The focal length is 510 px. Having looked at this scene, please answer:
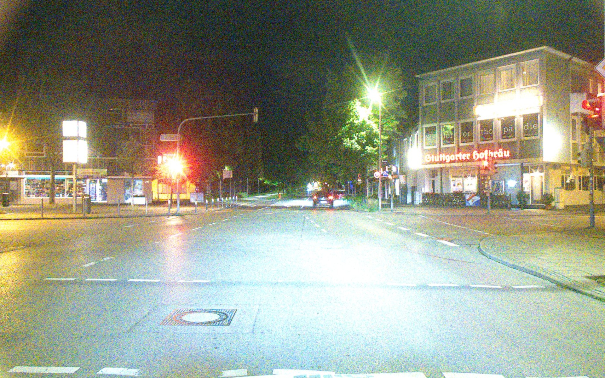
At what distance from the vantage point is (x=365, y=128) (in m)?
39.0

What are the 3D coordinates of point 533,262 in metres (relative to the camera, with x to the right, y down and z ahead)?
(4.56, 1.48, 10.26)

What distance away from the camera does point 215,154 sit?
59.2m

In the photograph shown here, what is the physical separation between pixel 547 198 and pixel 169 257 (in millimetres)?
30686

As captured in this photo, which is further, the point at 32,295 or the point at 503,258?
the point at 503,258

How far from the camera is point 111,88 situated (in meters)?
57.0

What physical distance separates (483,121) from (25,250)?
1332 inches

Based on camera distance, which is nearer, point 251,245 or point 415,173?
point 251,245

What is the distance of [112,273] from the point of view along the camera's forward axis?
924cm

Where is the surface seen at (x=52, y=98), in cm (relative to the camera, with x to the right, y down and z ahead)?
(-2482, -812, 4948)

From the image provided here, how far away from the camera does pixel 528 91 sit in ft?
112

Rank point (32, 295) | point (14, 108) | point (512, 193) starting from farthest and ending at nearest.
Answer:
point (14, 108), point (512, 193), point (32, 295)

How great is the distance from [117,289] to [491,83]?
34.3 m

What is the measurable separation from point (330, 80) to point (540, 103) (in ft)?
51.2

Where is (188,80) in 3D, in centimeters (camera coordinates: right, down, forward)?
(-1408, -1190, 6027)

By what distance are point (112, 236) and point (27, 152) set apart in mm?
38454

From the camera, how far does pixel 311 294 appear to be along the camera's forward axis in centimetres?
739

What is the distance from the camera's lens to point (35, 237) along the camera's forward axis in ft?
54.1

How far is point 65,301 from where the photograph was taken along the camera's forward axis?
6908 mm

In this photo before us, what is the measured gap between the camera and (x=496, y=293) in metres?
7.72

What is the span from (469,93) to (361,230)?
22489 mm

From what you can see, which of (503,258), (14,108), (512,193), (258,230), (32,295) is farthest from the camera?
(14,108)

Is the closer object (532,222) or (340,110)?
(532,222)
